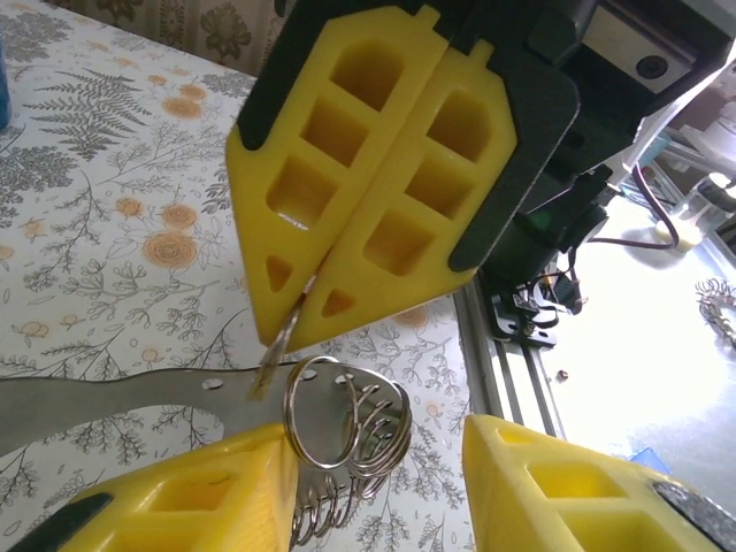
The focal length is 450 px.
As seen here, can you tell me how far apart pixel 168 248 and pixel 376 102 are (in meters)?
0.31

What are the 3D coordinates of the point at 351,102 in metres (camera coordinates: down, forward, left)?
(-0.030, 0.076, 0.004)

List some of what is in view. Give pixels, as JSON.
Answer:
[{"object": "keyring", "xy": [345, 420]}]

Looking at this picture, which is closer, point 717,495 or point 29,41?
point 717,495

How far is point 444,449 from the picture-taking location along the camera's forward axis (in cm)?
32.1

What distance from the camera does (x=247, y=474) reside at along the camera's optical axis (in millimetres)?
70

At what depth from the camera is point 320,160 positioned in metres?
0.08

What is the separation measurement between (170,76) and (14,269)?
1.061 ft

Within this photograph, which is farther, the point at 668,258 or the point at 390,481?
the point at 668,258

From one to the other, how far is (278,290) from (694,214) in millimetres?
809

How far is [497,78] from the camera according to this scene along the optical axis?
0.258 ft

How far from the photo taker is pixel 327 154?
0.08 meters

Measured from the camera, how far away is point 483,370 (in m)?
0.39

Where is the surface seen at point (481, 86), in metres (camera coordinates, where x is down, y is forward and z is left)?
(-0.033, 0.078, -0.019)

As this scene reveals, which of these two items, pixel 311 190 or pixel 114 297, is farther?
pixel 114 297

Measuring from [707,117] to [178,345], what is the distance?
137.1cm

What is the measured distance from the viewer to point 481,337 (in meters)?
0.41

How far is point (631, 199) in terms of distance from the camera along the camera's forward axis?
80.1cm
